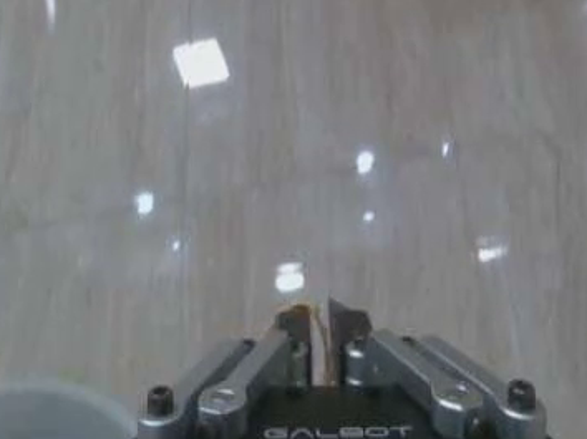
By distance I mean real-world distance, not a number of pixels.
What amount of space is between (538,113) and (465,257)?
0.18 m

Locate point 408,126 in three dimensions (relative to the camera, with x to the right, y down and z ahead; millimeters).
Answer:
(157, -96, 724)

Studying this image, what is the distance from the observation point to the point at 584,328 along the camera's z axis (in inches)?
23.84

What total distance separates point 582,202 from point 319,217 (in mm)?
326

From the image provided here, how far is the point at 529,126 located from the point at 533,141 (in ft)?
0.06

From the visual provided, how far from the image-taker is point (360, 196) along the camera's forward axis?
70.6cm

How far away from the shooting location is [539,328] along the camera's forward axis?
0.61m

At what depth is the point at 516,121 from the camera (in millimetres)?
695

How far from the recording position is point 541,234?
64.5 centimetres

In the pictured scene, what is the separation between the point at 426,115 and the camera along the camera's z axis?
72.3 centimetres

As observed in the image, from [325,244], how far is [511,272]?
0.744ft

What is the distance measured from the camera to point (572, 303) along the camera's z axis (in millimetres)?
616

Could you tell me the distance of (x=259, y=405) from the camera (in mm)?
142

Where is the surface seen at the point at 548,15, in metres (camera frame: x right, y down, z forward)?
(0.359, -0.216, 0.735)

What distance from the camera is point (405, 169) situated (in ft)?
2.32

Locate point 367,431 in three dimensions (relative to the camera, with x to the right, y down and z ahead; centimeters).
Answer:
(1.8, 3.8, 13.2)
